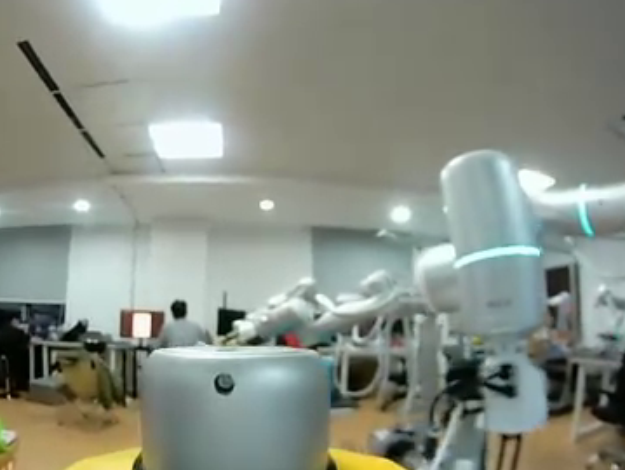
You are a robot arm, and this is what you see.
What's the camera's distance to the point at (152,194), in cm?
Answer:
390.9
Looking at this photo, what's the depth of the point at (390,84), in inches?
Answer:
95.3
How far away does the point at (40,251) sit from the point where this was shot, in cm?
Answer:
414.4
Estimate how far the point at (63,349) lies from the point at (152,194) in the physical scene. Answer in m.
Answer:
2.255
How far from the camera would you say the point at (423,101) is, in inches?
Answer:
102.1
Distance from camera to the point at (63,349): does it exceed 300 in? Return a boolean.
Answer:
false
